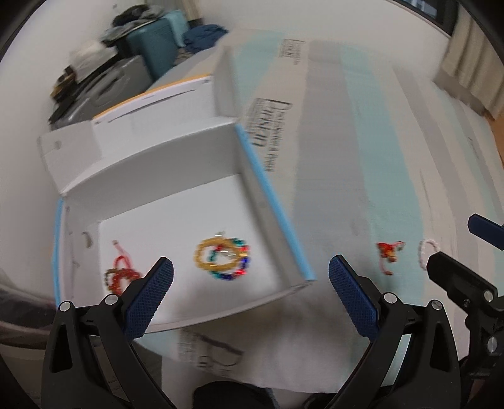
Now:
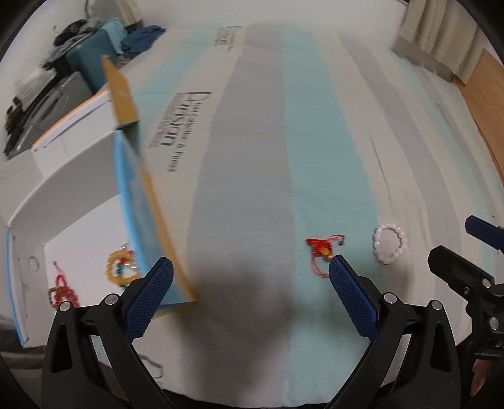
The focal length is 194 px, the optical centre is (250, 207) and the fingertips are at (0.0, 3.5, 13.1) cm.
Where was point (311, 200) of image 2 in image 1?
[380, 212]
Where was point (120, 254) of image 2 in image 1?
[217, 241]
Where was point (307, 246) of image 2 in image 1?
[377, 248]
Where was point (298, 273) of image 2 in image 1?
[371, 270]
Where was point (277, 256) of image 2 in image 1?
[357, 255]
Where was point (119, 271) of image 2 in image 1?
[212, 258]
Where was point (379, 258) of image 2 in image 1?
[422, 265]
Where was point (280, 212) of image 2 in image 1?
[359, 220]
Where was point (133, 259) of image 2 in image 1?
[232, 247]
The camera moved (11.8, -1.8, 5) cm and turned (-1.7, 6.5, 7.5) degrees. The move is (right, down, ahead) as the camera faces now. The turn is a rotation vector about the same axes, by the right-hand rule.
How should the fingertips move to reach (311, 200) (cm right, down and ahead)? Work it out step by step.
Same point in image 1: (380, 212)
Lens distortion: too large to triangulate
Depth ≈ 29.0 cm
Right of the camera ≈ 9.4 cm
Down from the camera ≈ -1.1 cm
From the fingertips = (right, down, depth) - fingertips = (9.4, -1.1, 29.0) - (0.0, 3.5, 13.1) = (9.4, -4.6, 15.9) cm
Between the fingers? no
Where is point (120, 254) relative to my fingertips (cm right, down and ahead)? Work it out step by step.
Same point in image 1: (217, 241)
Lens distortion: too large to triangulate
Depth ≈ 23.8 cm
Right of the camera ≈ -19.5 cm
Down from the camera ≈ 7.1 cm
From the fingertips = (right, down, depth) - fingertips = (-19.5, 7.1, 23.8) - (0.0, 3.5, 13.1) = (-19.5, 3.6, 10.7) cm
Between the fingers? no
